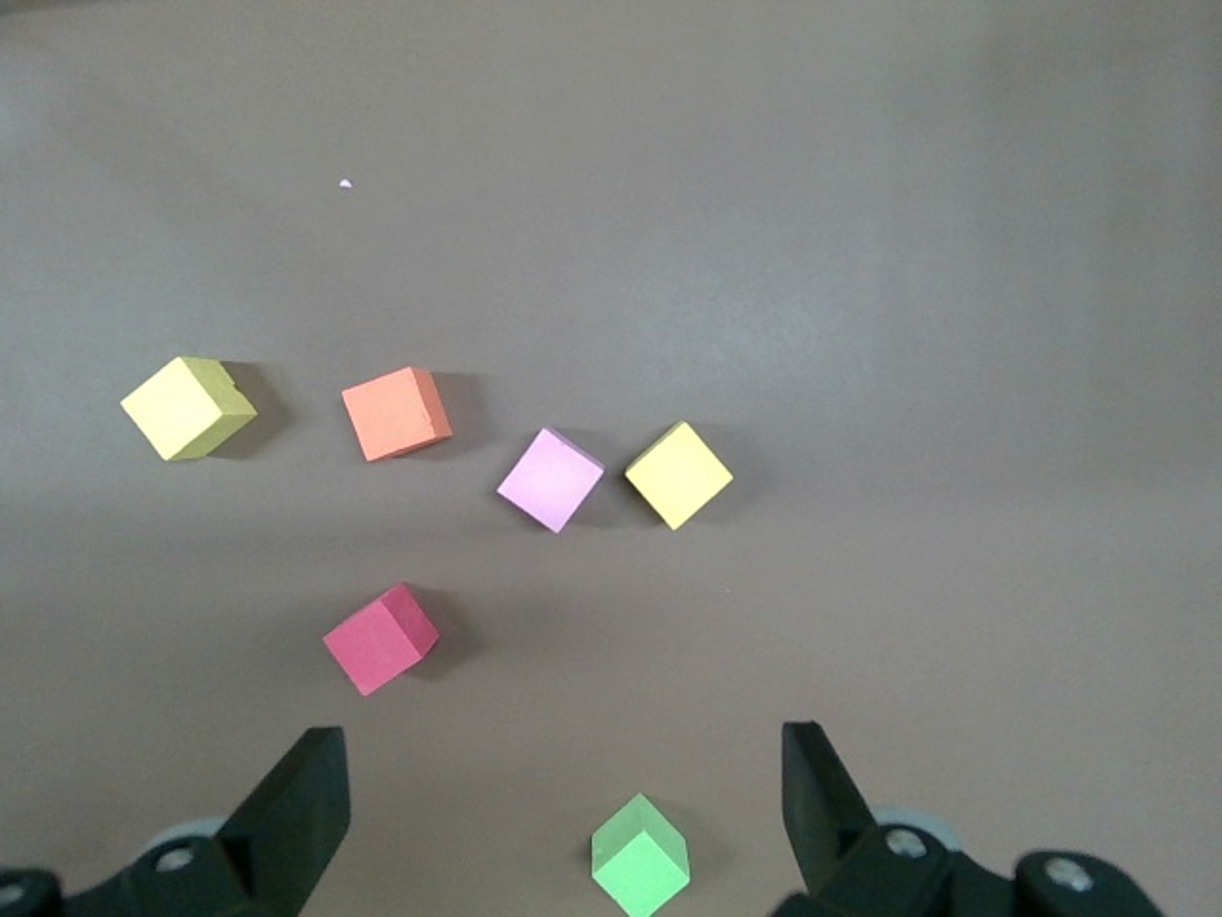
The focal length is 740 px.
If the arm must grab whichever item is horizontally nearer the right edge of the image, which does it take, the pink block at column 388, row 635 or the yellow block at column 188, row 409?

the pink block

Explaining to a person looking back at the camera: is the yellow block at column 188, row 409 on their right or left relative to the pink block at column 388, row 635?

right

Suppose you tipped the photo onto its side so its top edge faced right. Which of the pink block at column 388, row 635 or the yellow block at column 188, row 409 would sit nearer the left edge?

the pink block

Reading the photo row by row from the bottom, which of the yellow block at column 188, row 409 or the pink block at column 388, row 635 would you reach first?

the pink block

